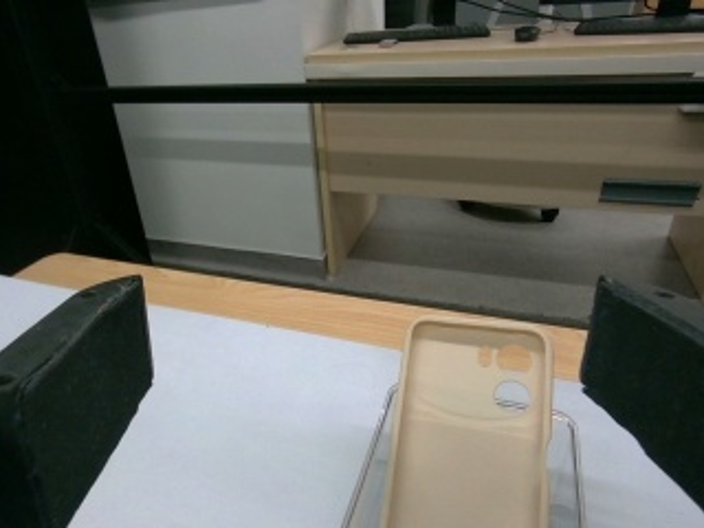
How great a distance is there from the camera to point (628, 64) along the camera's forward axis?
1086 mm

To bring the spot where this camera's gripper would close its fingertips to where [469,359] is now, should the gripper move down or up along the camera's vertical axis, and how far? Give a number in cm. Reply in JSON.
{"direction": "down", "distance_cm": 4.9}

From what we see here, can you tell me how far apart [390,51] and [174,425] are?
118.8 centimetres

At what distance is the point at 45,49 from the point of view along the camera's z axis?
125.3 centimetres

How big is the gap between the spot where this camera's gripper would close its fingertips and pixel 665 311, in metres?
0.059

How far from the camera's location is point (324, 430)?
0.346 m

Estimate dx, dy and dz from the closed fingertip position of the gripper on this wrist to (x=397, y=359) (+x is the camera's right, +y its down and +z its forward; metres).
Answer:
(0.036, 0.075, 0.296)

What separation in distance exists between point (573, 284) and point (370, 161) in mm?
787

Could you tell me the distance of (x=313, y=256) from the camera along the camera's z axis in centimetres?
169.7

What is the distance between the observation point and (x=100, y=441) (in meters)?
0.075

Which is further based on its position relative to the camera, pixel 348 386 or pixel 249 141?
pixel 249 141

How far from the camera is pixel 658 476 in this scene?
30.7 cm

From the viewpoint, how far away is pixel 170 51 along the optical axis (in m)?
1.437

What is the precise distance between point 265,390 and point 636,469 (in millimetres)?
261

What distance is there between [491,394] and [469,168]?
1.200m

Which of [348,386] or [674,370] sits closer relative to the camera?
[674,370]

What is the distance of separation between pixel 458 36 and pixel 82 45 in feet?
3.531

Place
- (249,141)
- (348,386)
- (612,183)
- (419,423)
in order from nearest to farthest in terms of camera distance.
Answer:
(419,423) < (348,386) < (612,183) < (249,141)

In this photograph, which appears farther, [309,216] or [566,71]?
[309,216]

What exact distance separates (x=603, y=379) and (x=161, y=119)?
1.732 metres

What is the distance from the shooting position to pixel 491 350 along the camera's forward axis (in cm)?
28.1

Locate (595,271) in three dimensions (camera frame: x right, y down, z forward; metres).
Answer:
(0.828, 0.026, 1.684)

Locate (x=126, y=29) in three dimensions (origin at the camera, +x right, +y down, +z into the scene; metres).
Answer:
(-0.708, -0.735, 1.446)

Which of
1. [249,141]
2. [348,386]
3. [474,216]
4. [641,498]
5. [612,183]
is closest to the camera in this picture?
[641,498]

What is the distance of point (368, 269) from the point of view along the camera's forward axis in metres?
1.783

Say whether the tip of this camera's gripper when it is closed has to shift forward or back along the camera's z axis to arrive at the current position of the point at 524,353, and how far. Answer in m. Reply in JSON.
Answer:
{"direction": "forward", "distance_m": 0.162}

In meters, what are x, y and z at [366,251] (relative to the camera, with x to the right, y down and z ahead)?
(0.052, -0.048, 1.892)
